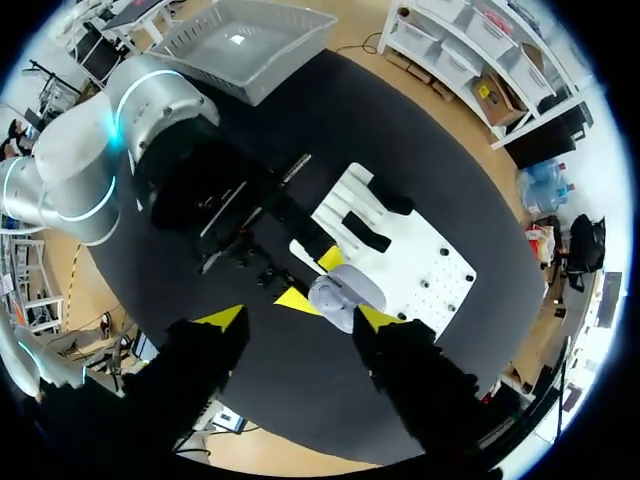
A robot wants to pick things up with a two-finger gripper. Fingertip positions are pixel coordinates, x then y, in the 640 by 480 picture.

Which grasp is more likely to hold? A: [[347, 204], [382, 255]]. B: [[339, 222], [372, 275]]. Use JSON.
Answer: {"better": "A", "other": "finger_hits_object"}

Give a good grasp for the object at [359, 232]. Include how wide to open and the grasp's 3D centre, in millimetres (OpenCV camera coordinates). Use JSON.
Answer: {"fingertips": [[338, 209], [387, 251]], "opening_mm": 90, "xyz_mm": [75, -4, 277]}

